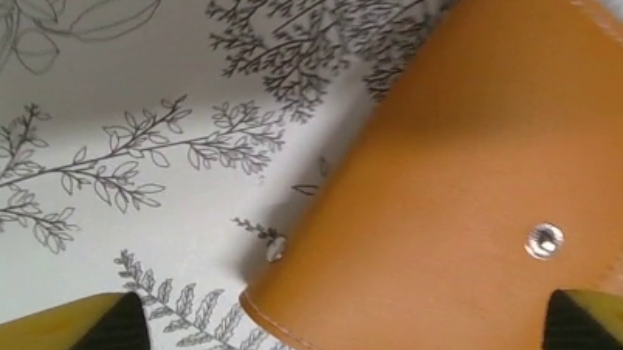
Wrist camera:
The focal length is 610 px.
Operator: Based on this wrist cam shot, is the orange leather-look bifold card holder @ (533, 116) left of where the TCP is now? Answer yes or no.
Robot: No
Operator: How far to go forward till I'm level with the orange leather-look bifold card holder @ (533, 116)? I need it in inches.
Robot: 2.1
